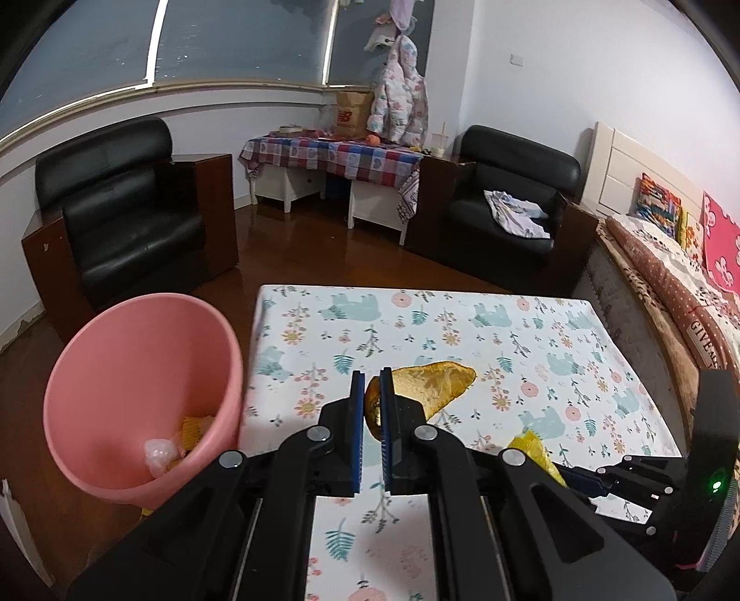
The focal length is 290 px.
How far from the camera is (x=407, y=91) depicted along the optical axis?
55.54 inches

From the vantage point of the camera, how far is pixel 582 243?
1.037 m

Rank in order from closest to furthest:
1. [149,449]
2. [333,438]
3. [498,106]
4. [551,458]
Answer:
1. [333,438]
2. [551,458]
3. [149,449]
4. [498,106]

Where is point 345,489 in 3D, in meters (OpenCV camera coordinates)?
(-0.007, 0.051, 0.066)

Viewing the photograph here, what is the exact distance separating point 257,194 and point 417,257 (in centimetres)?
133.8

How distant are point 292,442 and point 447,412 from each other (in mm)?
194

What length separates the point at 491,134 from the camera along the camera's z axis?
1487 millimetres

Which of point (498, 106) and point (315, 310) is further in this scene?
point (498, 106)

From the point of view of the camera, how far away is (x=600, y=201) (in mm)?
1292

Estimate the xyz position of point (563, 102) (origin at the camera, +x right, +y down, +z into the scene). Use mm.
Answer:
(1277, -1339, 1207)

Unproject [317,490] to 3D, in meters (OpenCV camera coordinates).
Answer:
(-0.015, 0.053, 0.067)

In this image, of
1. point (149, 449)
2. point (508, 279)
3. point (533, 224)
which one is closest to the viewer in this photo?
point (149, 449)

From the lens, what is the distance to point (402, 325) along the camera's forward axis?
319 mm

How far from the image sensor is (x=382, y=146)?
4.843 feet

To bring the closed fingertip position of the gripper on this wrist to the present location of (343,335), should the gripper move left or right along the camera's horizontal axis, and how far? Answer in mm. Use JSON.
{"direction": "left", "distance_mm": 29}

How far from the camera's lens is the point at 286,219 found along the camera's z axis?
5.884ft

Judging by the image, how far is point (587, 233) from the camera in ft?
3.298

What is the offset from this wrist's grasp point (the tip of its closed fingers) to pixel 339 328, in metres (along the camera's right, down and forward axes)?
(-0.034, -0.008, 0.172)

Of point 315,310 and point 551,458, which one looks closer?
point 551,458

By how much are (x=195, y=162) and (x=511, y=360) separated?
44.41 inches

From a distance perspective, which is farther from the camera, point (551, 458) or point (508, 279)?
point (508, 279)

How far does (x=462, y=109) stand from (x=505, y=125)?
0.313 meters

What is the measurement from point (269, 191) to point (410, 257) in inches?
46.14

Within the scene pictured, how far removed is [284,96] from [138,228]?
160.8cm

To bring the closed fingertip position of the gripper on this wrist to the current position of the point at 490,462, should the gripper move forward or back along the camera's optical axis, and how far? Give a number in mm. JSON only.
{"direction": "back", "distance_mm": 61}

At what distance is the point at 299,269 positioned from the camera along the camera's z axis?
4.324ft

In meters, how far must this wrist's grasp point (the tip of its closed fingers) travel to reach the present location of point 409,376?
0.021
